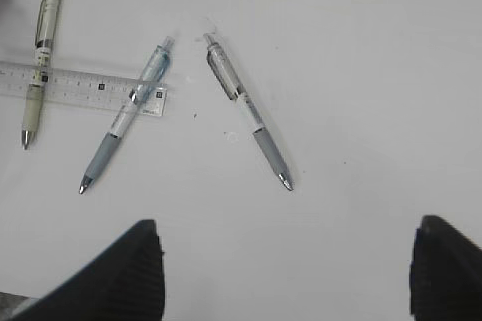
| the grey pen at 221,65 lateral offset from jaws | left by 47 mm |
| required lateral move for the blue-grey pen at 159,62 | left |
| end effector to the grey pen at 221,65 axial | 295 mm |
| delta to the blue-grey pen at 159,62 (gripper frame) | left by 100 mm, down by 47 mm, forward by 305 mm |
